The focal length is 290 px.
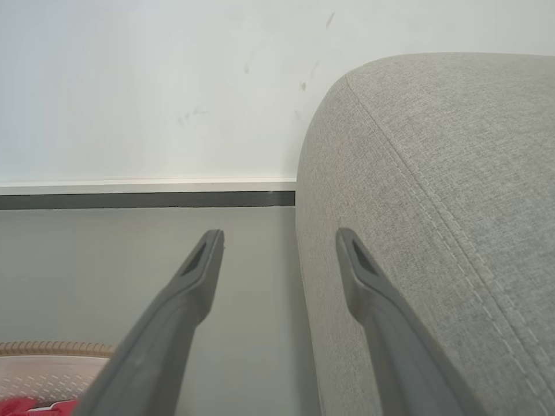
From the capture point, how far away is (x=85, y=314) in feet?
1.344

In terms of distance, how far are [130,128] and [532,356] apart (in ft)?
1.819

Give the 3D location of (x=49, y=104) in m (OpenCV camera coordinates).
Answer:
(-0.364, -0.165, 0.457)

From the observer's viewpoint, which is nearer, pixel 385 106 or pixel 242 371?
pixel 385 106

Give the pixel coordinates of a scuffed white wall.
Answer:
(92, 86)

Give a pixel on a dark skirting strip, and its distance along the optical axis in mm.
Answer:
(92, 200), 568 mm

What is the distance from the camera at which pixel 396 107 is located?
19.9cm

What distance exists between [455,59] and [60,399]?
1.677 feet

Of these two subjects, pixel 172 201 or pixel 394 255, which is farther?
pixel 172 201

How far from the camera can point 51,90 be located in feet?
1.456

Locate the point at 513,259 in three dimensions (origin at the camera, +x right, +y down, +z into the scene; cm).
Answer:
(9.0, 1.9, 9.9)

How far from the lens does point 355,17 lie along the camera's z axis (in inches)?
15.54

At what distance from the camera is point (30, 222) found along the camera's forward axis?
54.3 cm

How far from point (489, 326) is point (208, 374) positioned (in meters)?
0.358

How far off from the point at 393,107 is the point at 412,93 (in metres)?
0.019

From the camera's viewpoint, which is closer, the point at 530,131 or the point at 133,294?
the point at 530,131

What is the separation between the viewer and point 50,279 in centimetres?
45.2

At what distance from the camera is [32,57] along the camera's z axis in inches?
16.32

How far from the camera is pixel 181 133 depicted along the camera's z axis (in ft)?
1.622
